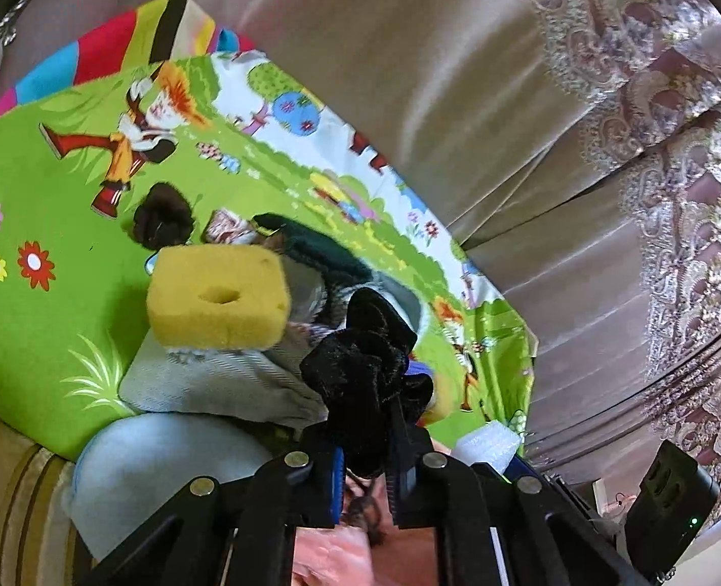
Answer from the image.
**From where the camera stands, is point x=398, y=263 or point x=306, y=267 closer?**
Point x=306, y=267

**Distance from point x=463, y=355 to point x=306, y=267 in centimetres?**
About 43.6 centimetres

**Tell me which of point x=579, y=139 and point x=251, y=150 is more distant from the lens.**
Point x=579, y=139

